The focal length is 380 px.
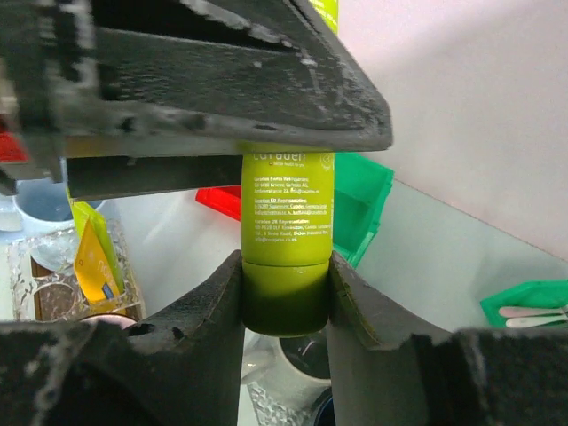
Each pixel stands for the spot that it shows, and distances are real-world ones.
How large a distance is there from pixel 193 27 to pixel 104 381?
63 mm

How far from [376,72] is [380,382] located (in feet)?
2.036

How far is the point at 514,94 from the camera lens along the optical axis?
0.551 m

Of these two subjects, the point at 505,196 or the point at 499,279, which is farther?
the point at 505,196

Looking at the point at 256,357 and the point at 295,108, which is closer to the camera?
the point at 295,108

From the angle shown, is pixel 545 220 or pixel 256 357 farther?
pixel 545 220

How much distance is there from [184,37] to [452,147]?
64.2 centimetres

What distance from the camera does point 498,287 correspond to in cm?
57.6

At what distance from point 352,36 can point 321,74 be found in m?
0.568

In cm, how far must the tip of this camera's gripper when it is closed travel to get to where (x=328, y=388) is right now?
26.3

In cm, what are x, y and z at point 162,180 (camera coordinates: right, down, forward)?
(-4.6, -1.2, 14.5)

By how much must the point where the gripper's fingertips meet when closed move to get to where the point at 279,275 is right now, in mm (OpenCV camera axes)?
(-2, 1, -35)

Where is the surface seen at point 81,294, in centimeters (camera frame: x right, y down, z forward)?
(-17.8, 7.1, 33.3)

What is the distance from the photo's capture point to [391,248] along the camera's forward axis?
585 mm

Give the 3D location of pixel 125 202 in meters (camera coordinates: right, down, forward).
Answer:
(-0.223, -0.014, 0.536)

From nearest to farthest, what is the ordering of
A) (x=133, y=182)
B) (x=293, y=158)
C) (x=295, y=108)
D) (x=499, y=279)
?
(x=295, y=108)
(x=293, y=158)
(x=133, y=182)
(x=499, y=279)

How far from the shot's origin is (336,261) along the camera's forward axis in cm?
12.8

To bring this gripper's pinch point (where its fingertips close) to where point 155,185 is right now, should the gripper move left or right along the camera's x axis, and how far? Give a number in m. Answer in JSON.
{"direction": "left", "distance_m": 0.049}

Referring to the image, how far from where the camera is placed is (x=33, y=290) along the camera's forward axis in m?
0.330

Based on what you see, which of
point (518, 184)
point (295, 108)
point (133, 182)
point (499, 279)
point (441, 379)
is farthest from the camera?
point (518, 184)

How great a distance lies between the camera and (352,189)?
24.70 inches

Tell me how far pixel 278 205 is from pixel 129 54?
0.181 feet

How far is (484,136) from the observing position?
604 mm

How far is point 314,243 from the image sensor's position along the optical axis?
114 mm

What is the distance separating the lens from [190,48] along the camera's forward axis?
7.2 centimetres

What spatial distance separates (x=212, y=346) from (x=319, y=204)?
0.051 metres

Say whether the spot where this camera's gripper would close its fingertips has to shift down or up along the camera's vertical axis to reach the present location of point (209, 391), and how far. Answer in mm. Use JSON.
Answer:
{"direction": "down", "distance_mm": 18}
